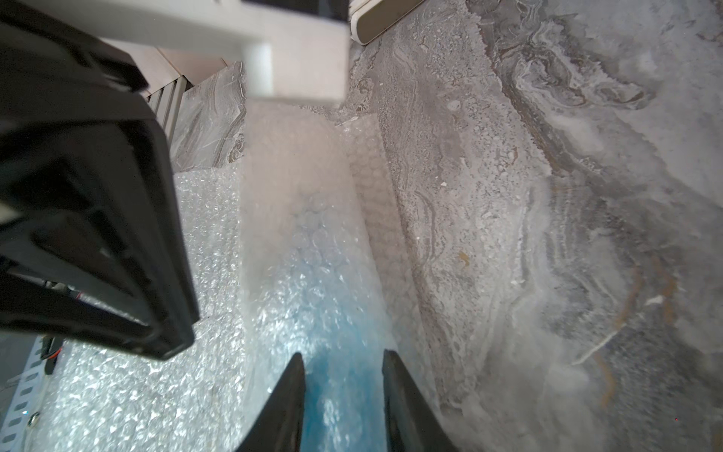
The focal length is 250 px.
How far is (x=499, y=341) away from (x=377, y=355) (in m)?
0.07

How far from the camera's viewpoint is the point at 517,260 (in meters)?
0.14

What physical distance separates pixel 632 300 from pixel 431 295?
8.9 centimetres

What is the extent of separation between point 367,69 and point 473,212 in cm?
18.5

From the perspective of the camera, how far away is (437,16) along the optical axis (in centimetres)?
25.7

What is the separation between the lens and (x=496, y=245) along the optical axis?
148 mm

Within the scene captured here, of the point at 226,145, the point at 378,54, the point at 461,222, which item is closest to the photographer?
the point at 461,222

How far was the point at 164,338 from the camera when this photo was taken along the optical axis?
0.269 ft

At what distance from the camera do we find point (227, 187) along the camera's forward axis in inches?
10.11

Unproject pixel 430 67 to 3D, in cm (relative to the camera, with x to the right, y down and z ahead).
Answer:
(7.6, -13.2, 23.0)

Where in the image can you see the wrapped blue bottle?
[333,306]

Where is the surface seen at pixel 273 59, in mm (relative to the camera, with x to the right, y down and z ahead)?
(-20, -42, 70)

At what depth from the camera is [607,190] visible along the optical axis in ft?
0.46

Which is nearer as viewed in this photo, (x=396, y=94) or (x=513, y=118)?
(x=513, y=118)

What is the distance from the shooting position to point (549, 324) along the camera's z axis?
12.4cm

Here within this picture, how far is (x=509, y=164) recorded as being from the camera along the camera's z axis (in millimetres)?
165

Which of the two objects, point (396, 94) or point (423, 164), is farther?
point (396, 94)
